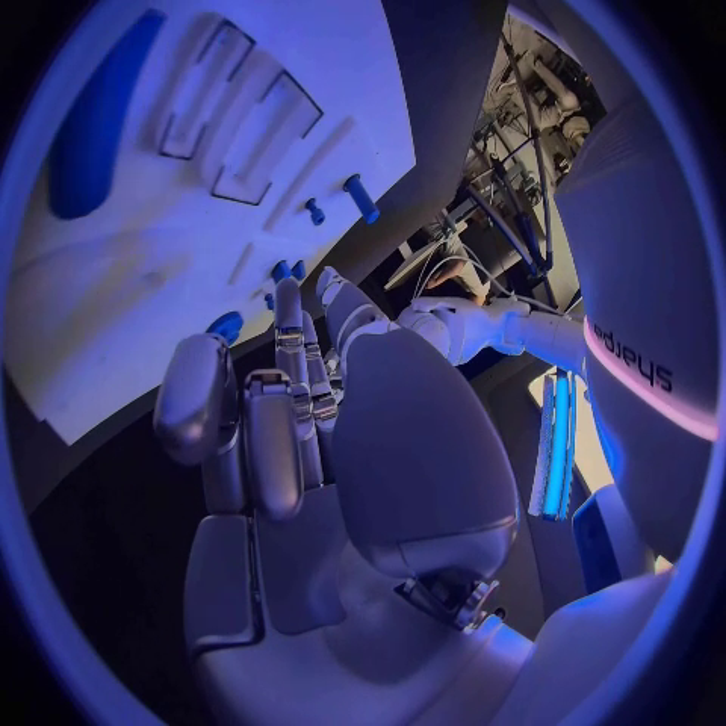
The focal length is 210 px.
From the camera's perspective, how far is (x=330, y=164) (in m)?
0.142

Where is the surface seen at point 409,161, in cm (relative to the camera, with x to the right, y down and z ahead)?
(7.1, -21.9, 22.0)

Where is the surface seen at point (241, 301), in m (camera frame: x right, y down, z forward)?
(-0.158, -0.066, 0.247)

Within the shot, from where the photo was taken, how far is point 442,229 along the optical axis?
1282 mm

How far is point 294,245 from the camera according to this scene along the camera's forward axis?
0.737 ft

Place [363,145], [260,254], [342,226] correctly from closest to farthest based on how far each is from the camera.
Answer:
[363,145]
[260,254]
[342,226]

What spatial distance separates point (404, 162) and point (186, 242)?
26.0cm

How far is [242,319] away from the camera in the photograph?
27.0cm

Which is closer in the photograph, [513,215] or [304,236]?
[304,236]

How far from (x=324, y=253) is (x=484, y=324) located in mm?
334

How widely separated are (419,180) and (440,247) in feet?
4.317

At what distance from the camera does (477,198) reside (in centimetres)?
49.4

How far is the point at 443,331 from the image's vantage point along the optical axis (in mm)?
326

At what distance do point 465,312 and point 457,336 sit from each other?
43 mm

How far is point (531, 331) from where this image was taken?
36.7 cm

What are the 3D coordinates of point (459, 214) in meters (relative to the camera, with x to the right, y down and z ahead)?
(0.639, -0.743, 1.053)

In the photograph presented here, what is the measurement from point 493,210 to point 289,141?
681 mm

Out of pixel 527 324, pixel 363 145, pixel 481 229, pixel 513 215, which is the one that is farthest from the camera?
pixel 481 229

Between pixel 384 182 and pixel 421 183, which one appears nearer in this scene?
pixel 384 182

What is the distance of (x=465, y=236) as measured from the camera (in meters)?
1.235

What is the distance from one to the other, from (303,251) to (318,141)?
0.455 feet

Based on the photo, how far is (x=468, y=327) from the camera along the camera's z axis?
13.88 inches

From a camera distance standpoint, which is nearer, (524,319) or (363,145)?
(363,145)
